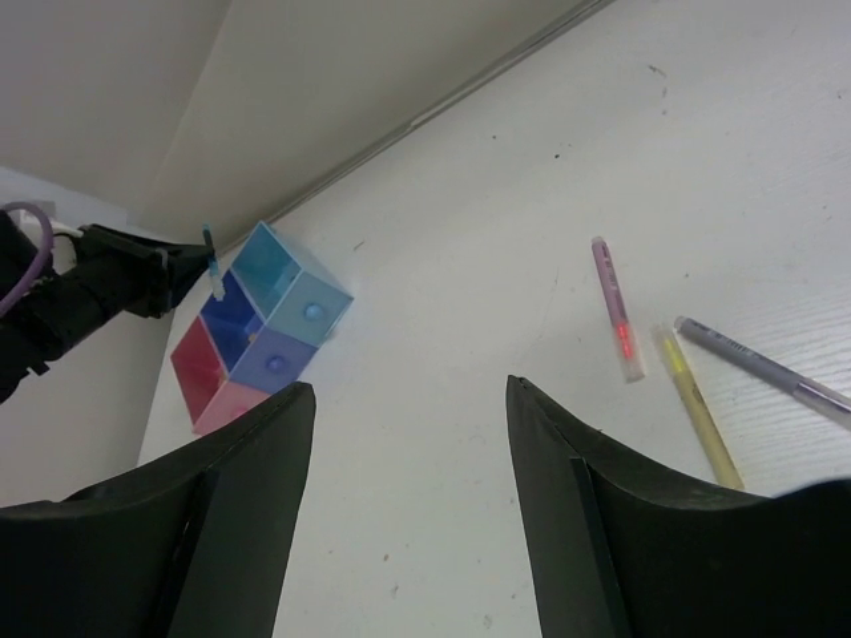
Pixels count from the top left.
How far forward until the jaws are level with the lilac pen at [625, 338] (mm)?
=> 147 millimetres forward.
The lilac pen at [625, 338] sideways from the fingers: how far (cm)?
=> I'd say 14.5 centimetres right.
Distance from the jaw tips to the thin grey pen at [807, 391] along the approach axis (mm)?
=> Approx. 75 millimetres.
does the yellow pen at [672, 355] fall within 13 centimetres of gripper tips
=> No
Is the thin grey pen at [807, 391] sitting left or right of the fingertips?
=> For the thin grey pen at [807, 391], it's right.
